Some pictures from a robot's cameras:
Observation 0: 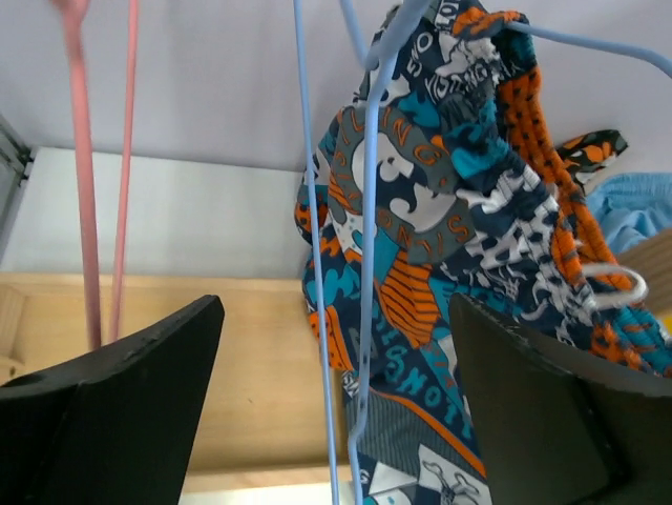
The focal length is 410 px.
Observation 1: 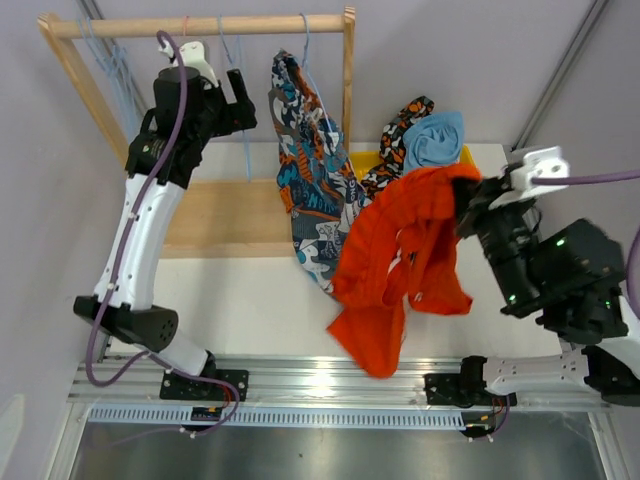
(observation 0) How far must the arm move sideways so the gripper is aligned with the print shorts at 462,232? right 3.2in
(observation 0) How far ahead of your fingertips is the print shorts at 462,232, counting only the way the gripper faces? 4.4in
